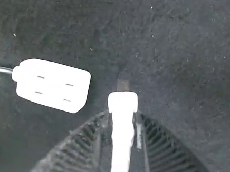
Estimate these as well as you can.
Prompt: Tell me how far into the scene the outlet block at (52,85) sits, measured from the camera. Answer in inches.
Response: 7.2 in

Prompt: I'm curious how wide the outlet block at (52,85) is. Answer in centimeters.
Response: 3.4 cm

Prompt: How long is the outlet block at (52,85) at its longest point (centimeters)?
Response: 6.1 cm

